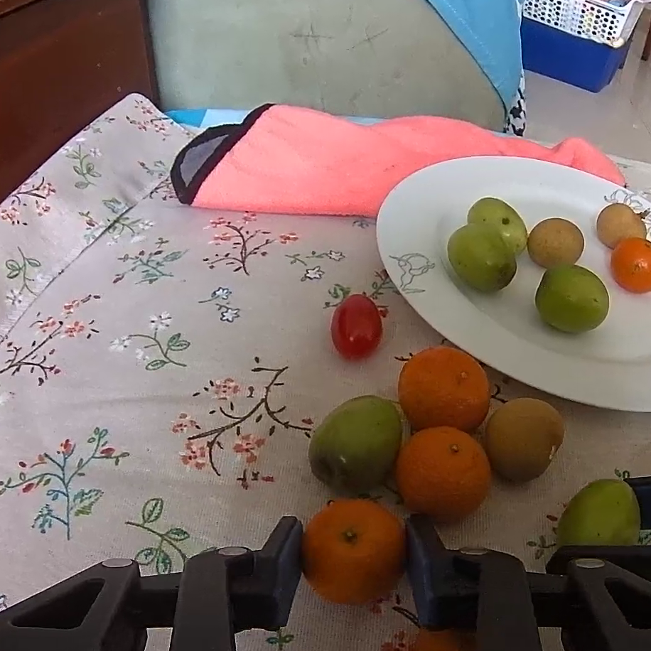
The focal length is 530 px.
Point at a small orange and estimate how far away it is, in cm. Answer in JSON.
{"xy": [352, 550], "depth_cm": 13.6}
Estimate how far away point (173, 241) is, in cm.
27.2
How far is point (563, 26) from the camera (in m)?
1.270
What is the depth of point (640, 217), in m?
0.256
